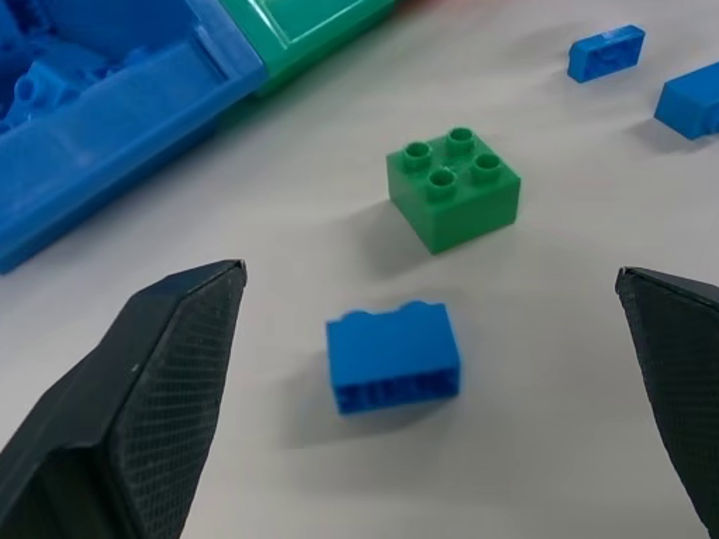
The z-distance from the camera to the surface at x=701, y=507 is 7.5 centimeters.
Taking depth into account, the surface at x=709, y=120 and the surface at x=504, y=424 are 14.3 centimeters apart.
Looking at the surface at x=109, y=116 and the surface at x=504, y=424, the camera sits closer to the surface at x=504, y=424.
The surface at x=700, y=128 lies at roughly 19.0 centimeters from the camera.
